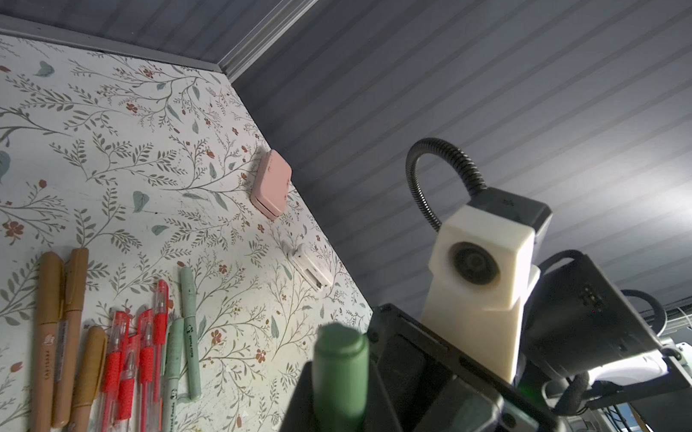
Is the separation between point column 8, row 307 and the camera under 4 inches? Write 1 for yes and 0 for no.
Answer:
0
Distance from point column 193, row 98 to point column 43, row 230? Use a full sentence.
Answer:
distance from point column 43, row 230 to point column 193, row 98 is roughly 13.6 inches
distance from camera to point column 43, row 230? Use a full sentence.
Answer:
Seen from the camera, point column 43, row 230 lies at a depth of 9.8 inches.
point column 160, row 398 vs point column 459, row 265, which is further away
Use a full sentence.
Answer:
Seen from the camera, of point column 160, row 398 and point column 459, row 265 the further one is point column 160, row 398.
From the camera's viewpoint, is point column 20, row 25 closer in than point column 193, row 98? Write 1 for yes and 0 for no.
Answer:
1
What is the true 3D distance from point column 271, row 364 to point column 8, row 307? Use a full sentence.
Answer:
The segment joining point column 271, row 364 and point column 8, row 307 has a length of 11.0 inches.
